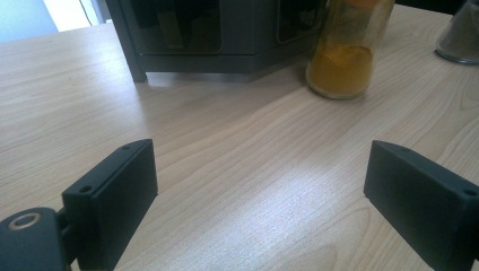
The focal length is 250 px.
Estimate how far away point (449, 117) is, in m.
0.219
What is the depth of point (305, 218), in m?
0.144
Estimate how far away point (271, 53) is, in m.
0.247
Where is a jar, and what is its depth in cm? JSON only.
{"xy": [341, 63], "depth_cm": 21.9}
